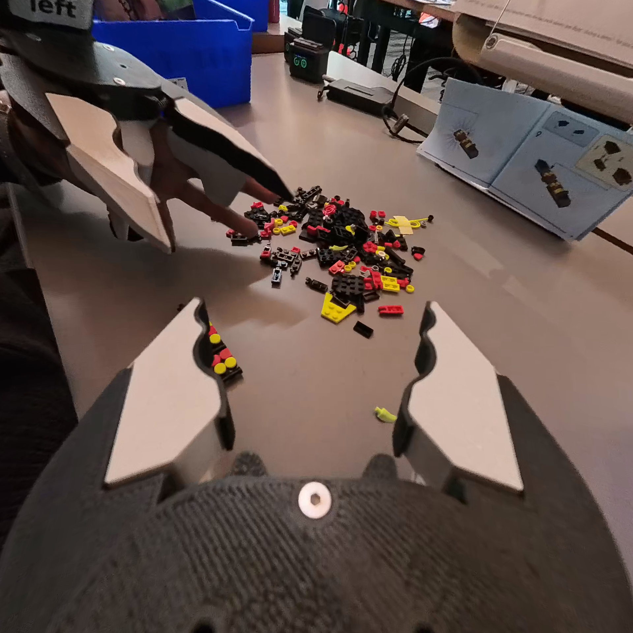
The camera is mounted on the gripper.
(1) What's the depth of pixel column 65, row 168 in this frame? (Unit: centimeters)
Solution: 19.3 cm
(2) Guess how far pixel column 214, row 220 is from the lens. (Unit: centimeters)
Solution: 29.1 cm
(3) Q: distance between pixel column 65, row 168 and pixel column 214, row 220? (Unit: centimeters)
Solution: 12.1 cm
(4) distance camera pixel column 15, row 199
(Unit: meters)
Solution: 0.276 m
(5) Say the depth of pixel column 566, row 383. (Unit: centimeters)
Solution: 22.3 cm
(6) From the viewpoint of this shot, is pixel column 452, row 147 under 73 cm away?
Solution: yes
